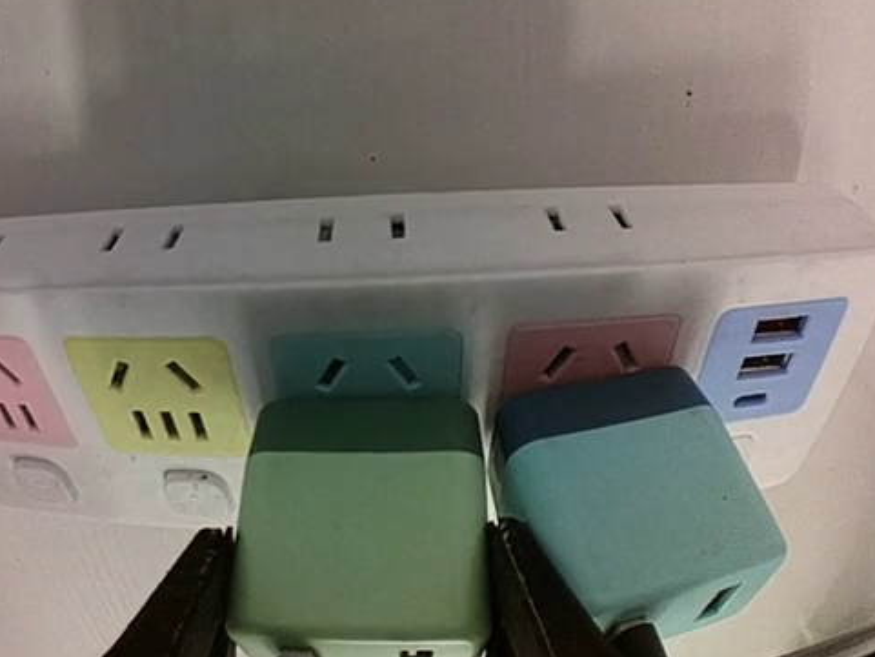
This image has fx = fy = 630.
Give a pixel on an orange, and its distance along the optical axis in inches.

I'd need a view that shows the orange, and this one doesn't.

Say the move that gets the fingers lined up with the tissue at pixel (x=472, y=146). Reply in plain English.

I can't spot any tissue.

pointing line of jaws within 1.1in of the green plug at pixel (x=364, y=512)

yep

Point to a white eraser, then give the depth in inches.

No white eraser in view, so I can't say.

